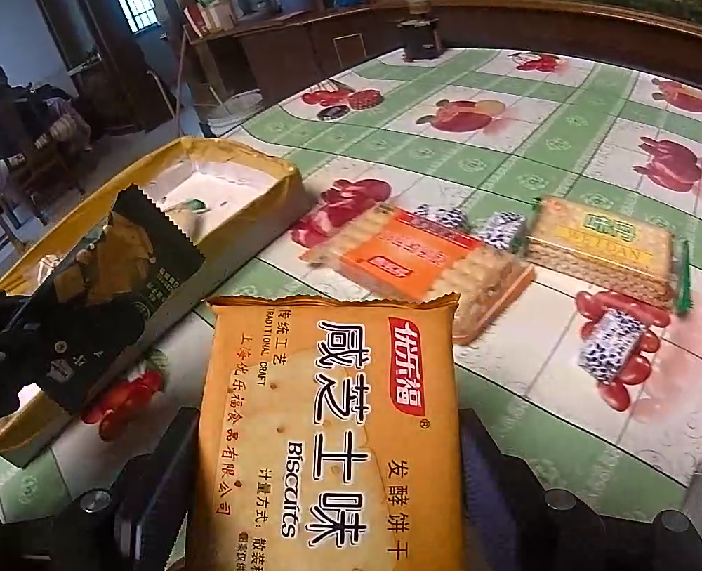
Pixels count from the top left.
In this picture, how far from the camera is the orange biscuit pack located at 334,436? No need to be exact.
101 millimetres
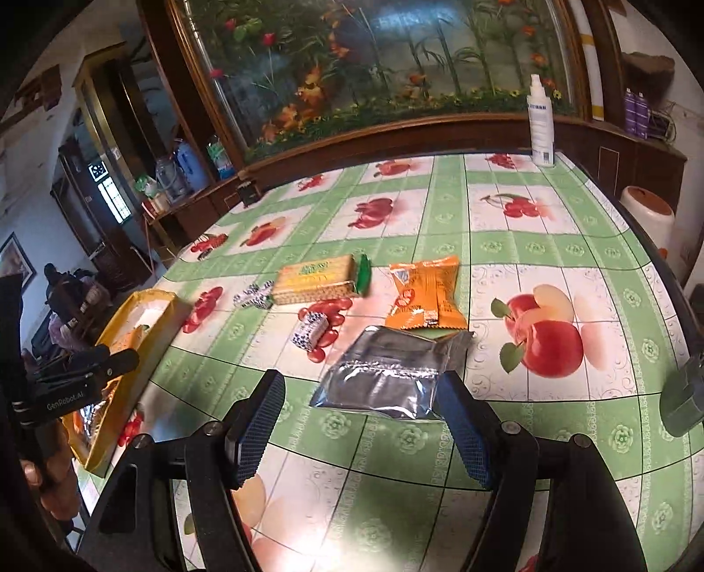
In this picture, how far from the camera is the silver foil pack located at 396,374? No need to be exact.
161 millimetres
